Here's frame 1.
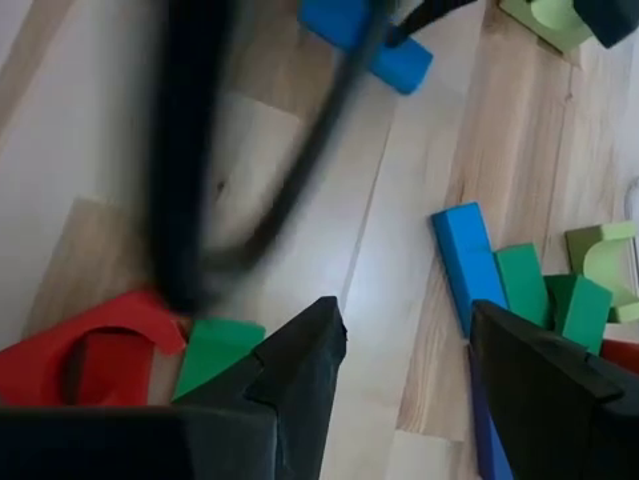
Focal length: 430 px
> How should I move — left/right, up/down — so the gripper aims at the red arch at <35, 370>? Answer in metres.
Left: 0.129 meters; down: 0.040 meters.
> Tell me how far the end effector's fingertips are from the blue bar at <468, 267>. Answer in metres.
0.136 meters.
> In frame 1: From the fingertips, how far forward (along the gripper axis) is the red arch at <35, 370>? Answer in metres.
0.030 meters.
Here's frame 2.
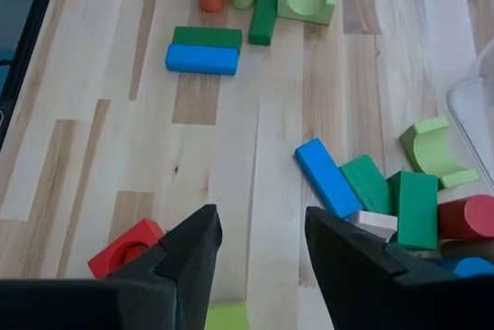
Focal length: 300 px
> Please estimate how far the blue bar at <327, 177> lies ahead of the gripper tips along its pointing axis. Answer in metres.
0.148 meters.
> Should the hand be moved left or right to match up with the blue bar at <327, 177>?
Right.
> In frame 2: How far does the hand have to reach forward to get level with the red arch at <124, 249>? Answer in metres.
0.115 meters.
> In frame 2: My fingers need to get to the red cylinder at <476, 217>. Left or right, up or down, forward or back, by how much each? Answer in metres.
Right: 0.155 meters; down: 0.047 meters; forward: 0.080 meters.
